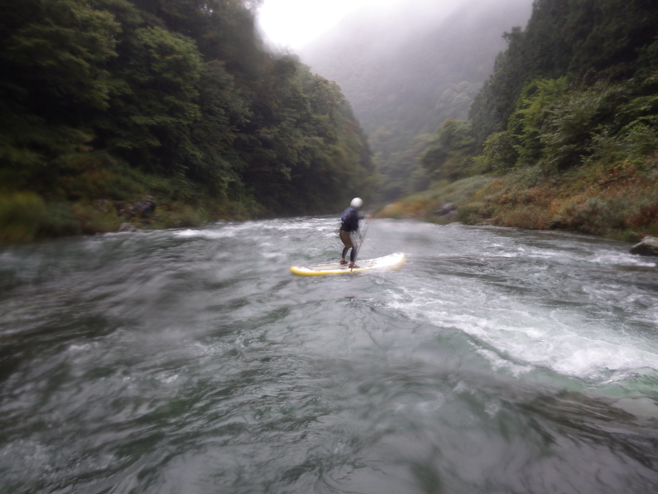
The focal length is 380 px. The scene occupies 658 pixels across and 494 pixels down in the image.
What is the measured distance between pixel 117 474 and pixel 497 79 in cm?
3705

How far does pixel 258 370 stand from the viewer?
363 cm

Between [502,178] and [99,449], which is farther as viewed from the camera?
[502,178]

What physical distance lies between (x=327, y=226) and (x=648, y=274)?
11370 millimetres

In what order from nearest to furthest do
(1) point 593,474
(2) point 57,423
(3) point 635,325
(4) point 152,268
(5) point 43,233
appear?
1. (1) point 593,474
2. (2) point 57,423
3. (3) point 635,325
4. (4) point 152,268
5. (5) point 43,233

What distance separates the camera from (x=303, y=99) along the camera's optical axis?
24.5m

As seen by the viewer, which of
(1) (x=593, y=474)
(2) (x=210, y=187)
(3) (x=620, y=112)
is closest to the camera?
(1) (x=593, y=474)

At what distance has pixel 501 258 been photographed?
786cm

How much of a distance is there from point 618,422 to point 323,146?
88.9 feet

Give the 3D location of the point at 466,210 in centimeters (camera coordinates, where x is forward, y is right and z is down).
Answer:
(1510, 552, -148)

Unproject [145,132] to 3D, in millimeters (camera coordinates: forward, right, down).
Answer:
(14422, -7041, -4394)

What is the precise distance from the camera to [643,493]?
7.04 feet

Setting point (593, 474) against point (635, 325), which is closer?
point (593, 474)

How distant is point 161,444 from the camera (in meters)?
2.68

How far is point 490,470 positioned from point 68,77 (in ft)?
42.9

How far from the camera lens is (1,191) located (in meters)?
8.43

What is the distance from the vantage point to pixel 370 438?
273 centimetres

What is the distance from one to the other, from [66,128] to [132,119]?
2.85 m

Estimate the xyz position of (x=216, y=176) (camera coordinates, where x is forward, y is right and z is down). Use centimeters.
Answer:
(1806, -543, -337)

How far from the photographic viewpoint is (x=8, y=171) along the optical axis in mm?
8805

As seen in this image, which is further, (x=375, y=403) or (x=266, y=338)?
(x=266, y=338)

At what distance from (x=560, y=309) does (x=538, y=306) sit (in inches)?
9.6

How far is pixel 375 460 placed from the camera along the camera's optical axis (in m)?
2.54
